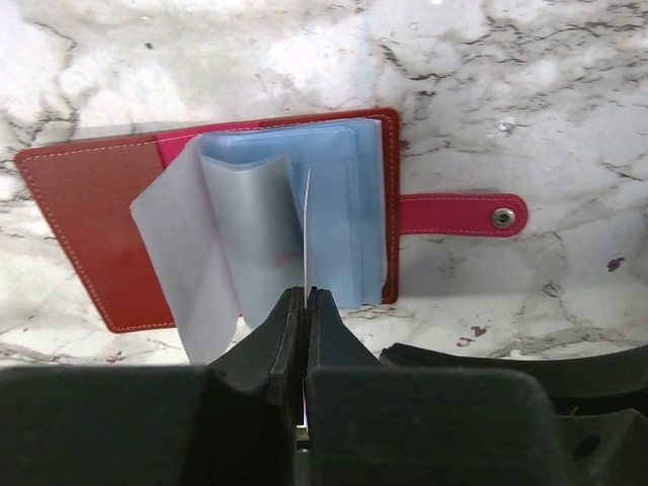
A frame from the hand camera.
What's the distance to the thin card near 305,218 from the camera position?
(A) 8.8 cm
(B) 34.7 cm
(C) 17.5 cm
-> C
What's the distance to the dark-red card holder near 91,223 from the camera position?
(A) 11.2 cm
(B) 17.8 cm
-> B
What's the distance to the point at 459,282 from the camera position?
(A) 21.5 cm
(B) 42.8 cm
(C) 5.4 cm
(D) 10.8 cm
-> A
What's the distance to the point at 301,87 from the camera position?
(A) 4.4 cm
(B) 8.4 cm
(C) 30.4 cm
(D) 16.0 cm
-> D
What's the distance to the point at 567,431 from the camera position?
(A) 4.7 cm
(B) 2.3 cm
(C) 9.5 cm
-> C
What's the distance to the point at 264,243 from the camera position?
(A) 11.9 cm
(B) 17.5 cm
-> B
